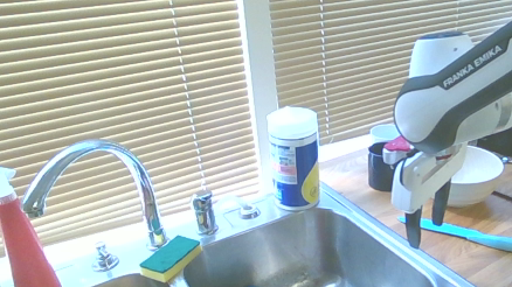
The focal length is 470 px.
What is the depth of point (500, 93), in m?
0.48
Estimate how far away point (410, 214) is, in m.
0.75
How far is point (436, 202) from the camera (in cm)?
82.8
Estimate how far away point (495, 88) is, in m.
0.48
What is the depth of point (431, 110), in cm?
55.0
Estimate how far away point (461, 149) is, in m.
0.80
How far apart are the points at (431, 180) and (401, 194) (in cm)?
7.0
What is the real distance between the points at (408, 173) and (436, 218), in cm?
20.0
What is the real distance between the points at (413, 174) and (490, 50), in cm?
24.8
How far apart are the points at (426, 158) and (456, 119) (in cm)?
18.2
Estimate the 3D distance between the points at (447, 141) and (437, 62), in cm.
14.3
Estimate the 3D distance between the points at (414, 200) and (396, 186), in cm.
3.4
